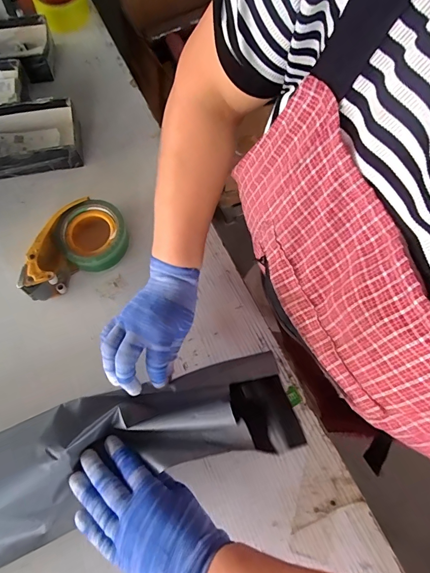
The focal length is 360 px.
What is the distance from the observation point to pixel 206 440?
0.408 metres

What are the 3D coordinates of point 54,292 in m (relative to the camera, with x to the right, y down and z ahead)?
(-0.228, 0.007, 0.490)

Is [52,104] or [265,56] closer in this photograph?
[265,56]

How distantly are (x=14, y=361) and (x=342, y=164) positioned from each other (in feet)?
1.680

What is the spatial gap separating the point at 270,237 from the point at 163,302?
0.573ft

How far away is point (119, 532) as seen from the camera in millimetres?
360

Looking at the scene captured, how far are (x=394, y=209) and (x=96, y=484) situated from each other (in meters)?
0.372

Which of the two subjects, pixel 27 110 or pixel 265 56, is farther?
pixel 27 110

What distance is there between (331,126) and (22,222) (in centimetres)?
48.1

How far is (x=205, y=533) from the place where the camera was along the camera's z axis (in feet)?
1.192

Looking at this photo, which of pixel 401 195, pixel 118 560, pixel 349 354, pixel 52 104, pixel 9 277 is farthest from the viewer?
pixel 52 104

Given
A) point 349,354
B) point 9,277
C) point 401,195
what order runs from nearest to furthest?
point 401,195
point 349,354
point 9,277

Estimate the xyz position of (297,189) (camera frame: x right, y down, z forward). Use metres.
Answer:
(0.057, -0.069, 0.256)

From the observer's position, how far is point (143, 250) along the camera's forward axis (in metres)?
0.534

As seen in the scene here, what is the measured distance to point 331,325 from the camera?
266mm

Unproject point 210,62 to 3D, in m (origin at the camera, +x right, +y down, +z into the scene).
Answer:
(-0.005, -0.212, 0.323)

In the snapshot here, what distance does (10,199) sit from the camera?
540 mm

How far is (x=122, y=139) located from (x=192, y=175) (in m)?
0.291

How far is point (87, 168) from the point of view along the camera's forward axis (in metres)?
0.571

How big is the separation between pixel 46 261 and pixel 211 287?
0.245m

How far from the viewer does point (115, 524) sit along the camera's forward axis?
1.191ft

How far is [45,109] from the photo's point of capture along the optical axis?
1.836ft
